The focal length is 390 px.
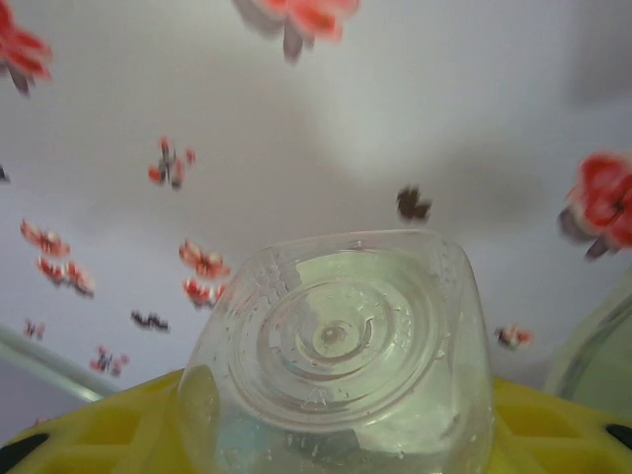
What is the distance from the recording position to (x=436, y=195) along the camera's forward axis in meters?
0.367

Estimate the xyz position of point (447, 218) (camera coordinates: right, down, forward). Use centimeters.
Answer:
(12.8, -1.9, 38.1)

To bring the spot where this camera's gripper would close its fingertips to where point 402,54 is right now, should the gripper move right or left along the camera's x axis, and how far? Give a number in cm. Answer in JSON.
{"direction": "right", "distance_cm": 6.3}

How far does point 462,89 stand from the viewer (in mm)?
302

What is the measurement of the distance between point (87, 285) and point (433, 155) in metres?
0.551

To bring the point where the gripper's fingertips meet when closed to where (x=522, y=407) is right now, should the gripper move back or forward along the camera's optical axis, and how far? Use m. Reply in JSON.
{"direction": "back", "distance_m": 0.025}

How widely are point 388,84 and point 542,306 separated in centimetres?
30.2

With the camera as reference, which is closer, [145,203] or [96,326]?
[145,203]

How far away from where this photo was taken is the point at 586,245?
1.203 ft

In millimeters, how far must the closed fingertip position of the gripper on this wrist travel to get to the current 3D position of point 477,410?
36

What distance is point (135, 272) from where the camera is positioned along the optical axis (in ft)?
1.802

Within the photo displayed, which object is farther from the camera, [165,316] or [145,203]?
[165,316]

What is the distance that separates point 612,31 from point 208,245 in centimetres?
43.0

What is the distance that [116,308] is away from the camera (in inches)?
24.54

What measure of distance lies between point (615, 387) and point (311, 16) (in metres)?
0.311

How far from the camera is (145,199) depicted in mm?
455

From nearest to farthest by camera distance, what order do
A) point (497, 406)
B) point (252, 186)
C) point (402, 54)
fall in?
point (497, 406) → point (402, 54) → point (252, 186)

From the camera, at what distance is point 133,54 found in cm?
34.2

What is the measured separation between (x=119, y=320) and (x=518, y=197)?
621 mm

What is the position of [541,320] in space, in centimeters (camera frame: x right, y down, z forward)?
(25.7, 9.6, 44.0)

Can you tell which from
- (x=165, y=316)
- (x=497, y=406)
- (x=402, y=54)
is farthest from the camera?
(x=165, y=316)

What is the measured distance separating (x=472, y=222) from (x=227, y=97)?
26.2cm

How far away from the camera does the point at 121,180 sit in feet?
1.451

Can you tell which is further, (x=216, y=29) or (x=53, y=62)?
(x=53, y=62)

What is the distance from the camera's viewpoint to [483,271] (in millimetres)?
414

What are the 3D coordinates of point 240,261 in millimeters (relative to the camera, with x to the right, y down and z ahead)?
(-99, 30, 487)

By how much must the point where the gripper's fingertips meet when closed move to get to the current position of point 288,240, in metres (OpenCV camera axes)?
(-0.036, -0.033, 0.354)
